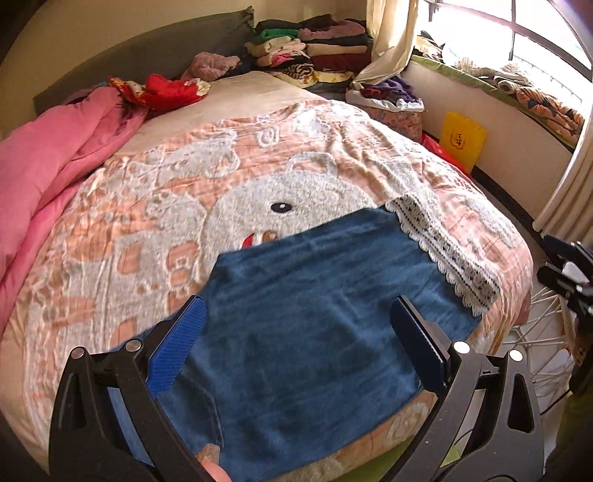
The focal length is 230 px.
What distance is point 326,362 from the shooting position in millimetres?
190

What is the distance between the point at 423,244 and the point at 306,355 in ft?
0.659

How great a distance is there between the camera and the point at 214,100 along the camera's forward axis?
83.2 centimetres

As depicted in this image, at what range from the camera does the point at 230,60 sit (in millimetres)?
1243

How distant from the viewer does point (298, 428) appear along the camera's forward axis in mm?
154

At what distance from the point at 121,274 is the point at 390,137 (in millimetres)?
626

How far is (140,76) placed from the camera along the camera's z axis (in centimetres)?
115.3

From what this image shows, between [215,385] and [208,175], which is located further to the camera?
[208,175]

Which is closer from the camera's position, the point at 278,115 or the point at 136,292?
the point at 136,292

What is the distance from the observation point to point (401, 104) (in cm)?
115.1

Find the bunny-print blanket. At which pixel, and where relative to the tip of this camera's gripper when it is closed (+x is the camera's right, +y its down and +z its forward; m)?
[296, 193], offset (0.002, -0.102, 0.226)

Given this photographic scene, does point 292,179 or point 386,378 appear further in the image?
point 292,179

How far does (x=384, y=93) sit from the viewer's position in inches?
48.09

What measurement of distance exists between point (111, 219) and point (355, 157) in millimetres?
483

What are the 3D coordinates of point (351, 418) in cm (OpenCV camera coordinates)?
(5.2, 17.0, 15.8)

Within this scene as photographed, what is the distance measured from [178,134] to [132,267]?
0.410 meters

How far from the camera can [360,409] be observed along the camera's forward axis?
0.163 meters

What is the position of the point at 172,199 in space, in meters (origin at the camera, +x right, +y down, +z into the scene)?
(-0.211, -0.063, 0.348)
